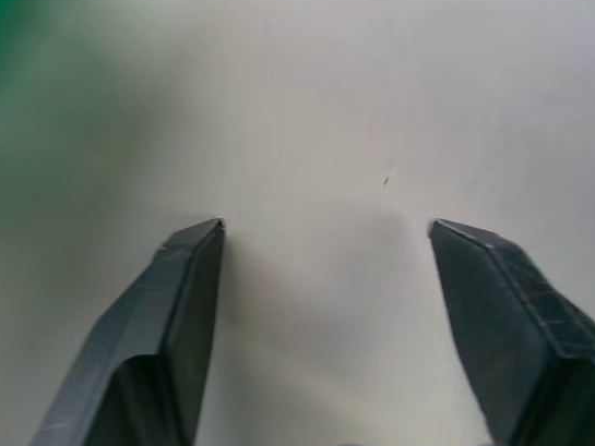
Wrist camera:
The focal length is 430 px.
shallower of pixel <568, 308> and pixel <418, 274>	pixel <568, 308>
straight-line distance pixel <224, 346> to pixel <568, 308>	7cm
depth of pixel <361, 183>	11cm
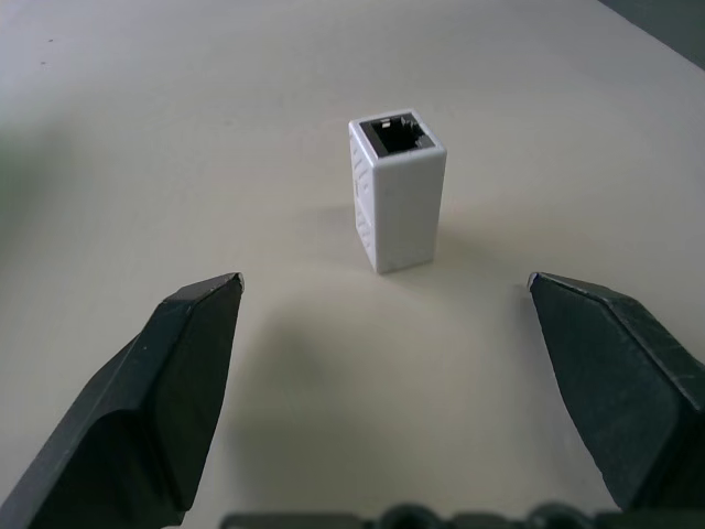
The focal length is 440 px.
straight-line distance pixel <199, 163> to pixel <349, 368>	9cm
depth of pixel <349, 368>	10cm
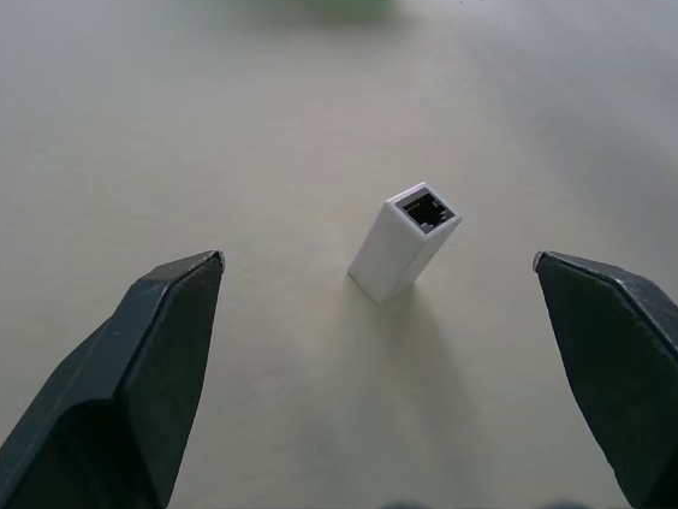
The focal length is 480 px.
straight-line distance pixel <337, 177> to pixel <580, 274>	12cm
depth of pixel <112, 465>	6cm
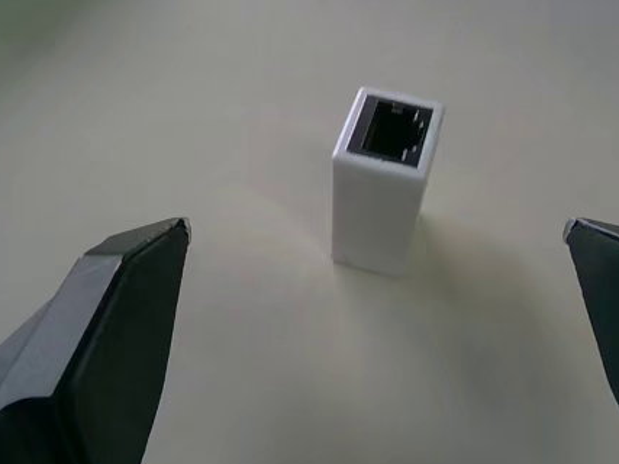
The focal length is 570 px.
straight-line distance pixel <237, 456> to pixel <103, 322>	4cm
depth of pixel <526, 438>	10cm
